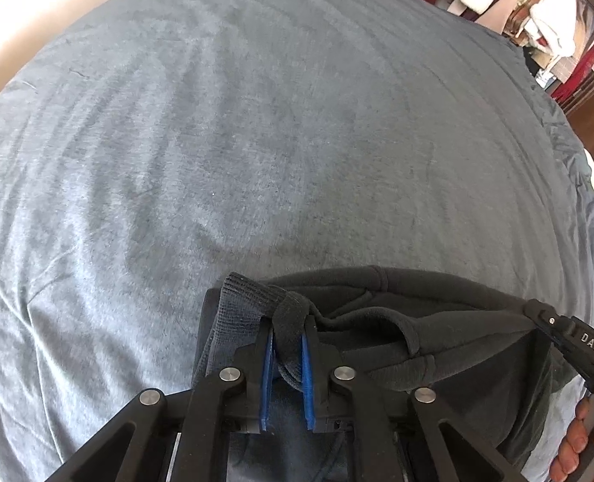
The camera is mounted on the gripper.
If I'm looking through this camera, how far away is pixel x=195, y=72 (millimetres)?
236 millimetres
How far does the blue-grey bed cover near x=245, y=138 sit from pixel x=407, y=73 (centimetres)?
28.9 centimetres
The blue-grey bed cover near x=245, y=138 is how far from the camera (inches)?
8.4 inches
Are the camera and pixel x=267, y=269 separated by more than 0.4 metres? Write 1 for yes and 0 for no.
0
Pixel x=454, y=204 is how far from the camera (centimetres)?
24.0 centimetres
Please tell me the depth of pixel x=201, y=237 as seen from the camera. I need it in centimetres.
18.0 centimetres
